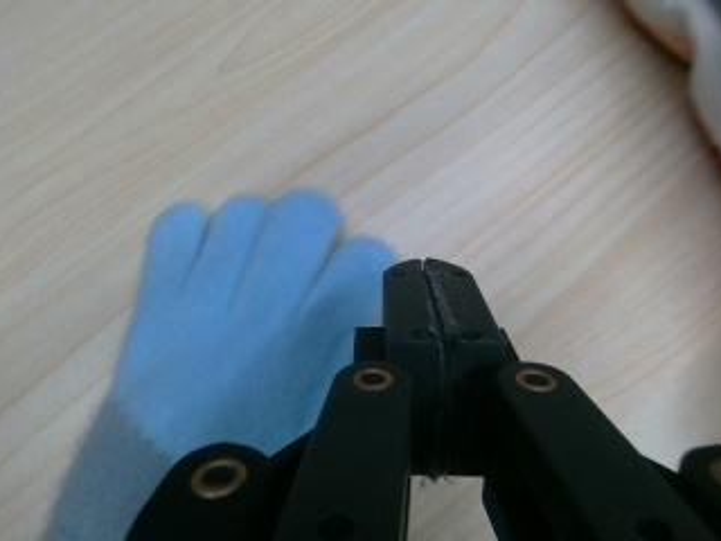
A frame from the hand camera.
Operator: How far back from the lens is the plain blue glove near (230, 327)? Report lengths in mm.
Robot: 141 mm
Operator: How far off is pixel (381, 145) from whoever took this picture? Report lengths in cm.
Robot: 15.8 cm
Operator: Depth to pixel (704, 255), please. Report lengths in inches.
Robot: 5.4 in
